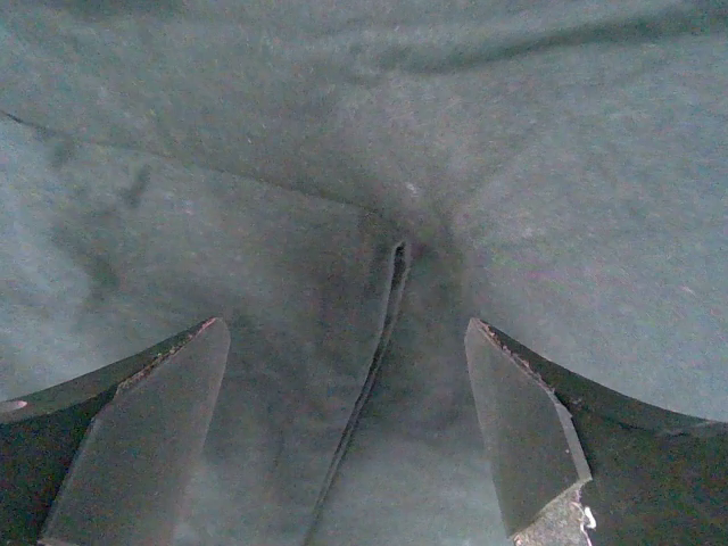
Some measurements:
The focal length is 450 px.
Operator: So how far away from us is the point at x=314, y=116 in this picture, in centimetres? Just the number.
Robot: 15.1
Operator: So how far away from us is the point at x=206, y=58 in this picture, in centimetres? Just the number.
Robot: 14.7
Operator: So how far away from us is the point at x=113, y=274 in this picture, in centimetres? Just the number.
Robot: 16.8
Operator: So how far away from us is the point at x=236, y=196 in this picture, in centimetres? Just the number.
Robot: 16.0
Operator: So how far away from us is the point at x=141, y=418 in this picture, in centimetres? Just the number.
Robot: 9.3
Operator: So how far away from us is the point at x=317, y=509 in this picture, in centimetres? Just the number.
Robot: 19.1
